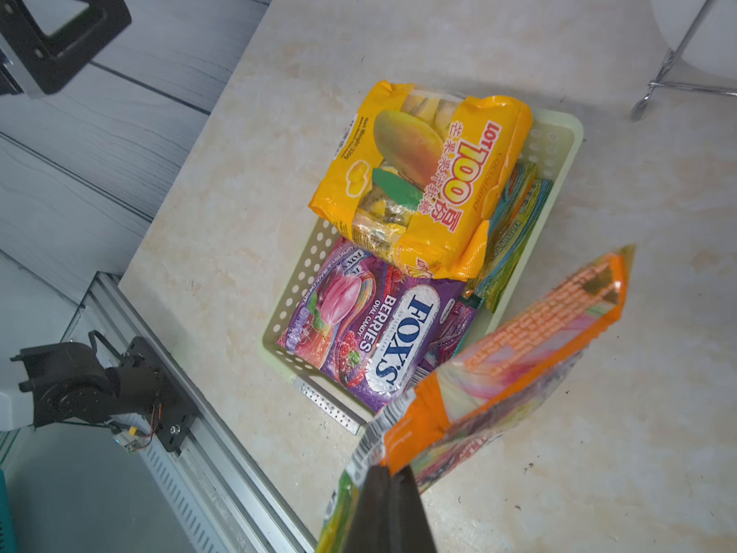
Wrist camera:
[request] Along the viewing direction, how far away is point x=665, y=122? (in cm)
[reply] 28.1 cm
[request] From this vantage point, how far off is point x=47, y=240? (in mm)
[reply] 600 mm
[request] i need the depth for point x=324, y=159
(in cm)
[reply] 47.5 cm
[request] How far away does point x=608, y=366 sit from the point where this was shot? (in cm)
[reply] 25.5 cm
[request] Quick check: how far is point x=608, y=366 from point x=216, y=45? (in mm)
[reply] 789 mm
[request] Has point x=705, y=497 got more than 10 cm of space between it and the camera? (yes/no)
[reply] Yes
